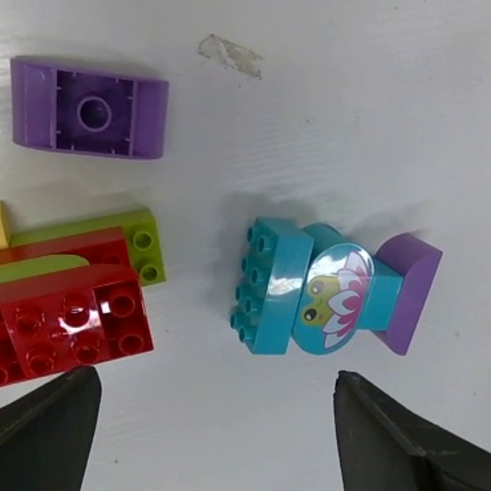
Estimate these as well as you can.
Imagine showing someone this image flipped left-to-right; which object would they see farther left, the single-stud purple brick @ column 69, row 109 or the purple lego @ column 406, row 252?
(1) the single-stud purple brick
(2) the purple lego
2
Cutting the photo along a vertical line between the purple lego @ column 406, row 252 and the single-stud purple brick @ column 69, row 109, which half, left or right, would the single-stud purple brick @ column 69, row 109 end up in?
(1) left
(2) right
1
